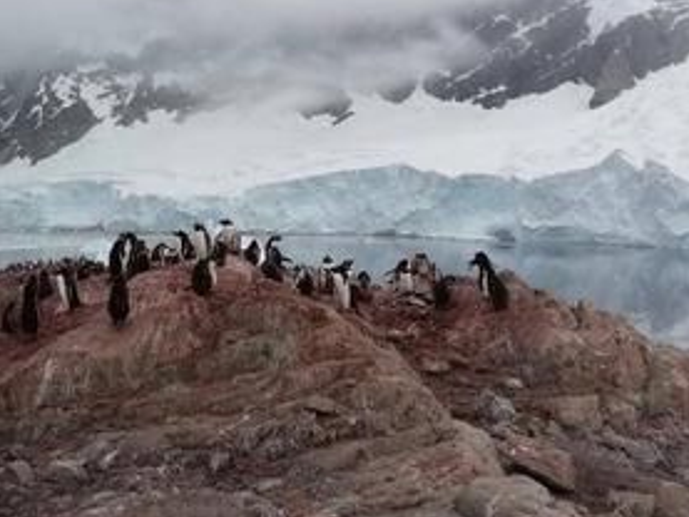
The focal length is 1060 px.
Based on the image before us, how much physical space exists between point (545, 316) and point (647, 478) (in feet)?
17.4

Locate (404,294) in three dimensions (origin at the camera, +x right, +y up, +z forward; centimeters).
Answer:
(113, -68, 2128)

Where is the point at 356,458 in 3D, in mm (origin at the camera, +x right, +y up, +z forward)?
(109, -2279, 12658)

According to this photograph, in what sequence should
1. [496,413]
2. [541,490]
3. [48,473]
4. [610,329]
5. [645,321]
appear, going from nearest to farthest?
1. [541,490]
2. [48,473]
3. [496,413]
4. [610,329]
5. [645,321]

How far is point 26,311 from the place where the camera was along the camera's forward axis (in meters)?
15.7

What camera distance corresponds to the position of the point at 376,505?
11320 mm

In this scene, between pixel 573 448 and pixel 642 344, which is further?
pixel 642 344

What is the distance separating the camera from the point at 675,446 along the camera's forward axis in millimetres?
15872

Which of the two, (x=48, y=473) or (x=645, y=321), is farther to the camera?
(x=645, y=321)

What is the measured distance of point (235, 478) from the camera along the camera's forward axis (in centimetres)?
1265

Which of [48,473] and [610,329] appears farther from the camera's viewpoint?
[610,329]

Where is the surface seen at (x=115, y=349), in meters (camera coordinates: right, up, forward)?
(-3.23, -1.27, 14.90)

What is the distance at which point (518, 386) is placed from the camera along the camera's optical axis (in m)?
17.1

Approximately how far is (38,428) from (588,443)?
7484mm

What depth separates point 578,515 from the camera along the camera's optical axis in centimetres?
1142

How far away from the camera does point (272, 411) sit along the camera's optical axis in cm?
1374

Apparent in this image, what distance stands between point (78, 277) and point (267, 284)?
4517 millimetres

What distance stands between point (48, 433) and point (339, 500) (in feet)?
15.8

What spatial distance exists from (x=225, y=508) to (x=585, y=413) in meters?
6.77

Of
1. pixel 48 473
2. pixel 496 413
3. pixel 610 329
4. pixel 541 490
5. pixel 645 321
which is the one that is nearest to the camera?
pixel 541 490

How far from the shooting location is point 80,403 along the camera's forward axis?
14.6 metres

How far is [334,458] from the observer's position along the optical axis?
1264 centimetres

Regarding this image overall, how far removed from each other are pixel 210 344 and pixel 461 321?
572 cm
